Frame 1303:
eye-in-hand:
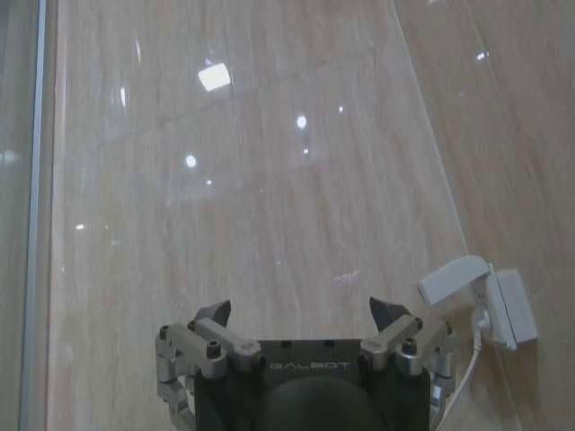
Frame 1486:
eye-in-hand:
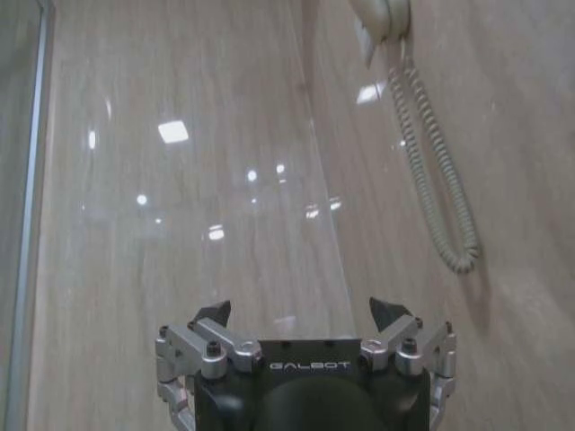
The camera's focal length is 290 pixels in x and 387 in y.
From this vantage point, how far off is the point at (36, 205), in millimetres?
The camera is 1003 mm from the point at (36, 205).
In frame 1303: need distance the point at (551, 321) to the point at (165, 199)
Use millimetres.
Roughly 819 mm.
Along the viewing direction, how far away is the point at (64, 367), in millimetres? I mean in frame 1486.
Depth: 898 mm.
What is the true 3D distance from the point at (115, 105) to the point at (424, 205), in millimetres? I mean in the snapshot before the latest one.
881 mm
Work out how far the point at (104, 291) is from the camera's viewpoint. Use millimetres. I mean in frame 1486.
It's 969 mm away.
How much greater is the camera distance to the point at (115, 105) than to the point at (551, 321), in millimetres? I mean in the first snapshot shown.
The point at (115, 105) sits 420 mm further back.
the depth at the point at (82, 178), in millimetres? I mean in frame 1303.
Its depth is about 826 mm.
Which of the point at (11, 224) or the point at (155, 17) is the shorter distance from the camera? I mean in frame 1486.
The point at (11, 224), by the look of it.
